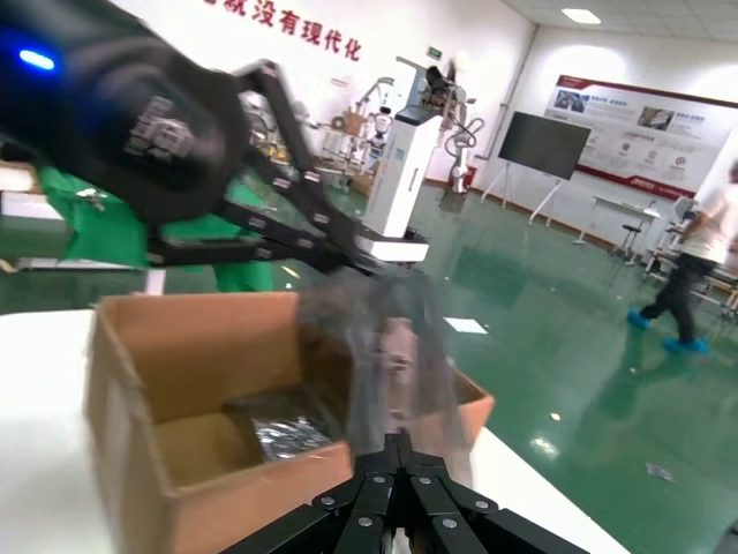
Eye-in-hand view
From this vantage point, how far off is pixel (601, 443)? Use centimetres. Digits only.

206.6

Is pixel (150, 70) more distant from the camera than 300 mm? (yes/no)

no

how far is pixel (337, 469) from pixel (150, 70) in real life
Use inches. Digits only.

10.9

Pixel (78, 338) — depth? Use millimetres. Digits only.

607

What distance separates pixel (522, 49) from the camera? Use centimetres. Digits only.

702.8

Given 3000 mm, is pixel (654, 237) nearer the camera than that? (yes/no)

no

